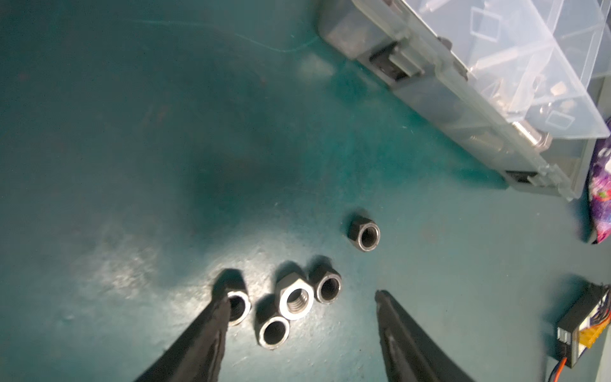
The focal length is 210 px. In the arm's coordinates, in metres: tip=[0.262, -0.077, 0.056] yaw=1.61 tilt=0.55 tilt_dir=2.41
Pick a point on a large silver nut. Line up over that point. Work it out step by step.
Large silver nut: at (293, 289)
Where the gripper would land: (269, 261)
Error right in the picture ≈ 0.012 m
Error up in the picture ≈ -0.014 m
Picture right, in the arm's axes = (cos(yaw), sin(yaw)) = (cos(1.61), sin(1.61)) = (-0.039, 0.999)
Picture up, in the arm's axes = (-sin(yaw), cos(yaw)) = (-0.999, -0.039)
Move = error right · picture right + error up · picture up = 0.012 · (-0.039, 0.999) + (-0.014) · (-0.999, -0.039) = (0.014, 0.013) m
Target = tip + move = (0.262, -0.077) + (0.014, 0.013) = (0.276, -0.064) m
Length of the move = √(0.014² + 0.013²) = 0.019 m
Lined up before the move (within 0.02 m)? 0.019 < 0.02, so yes
